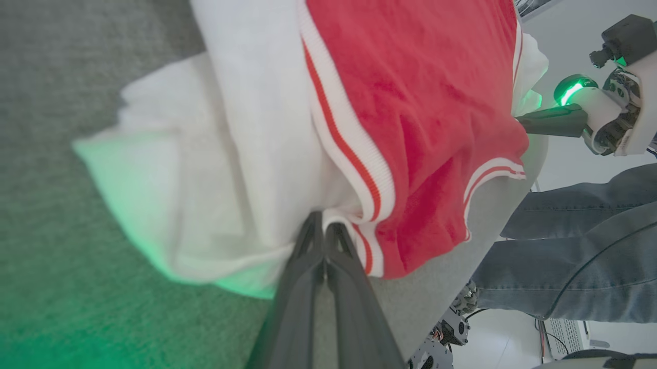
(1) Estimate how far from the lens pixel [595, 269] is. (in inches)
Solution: 17.6 inches
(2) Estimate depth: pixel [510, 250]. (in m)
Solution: 0.560 meters
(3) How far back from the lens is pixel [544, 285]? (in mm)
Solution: 487 millimeters
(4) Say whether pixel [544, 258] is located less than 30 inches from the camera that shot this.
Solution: yep
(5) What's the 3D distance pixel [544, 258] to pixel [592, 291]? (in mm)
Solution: 93 millimeters
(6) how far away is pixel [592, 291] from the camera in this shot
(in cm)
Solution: 44.5 centimeters
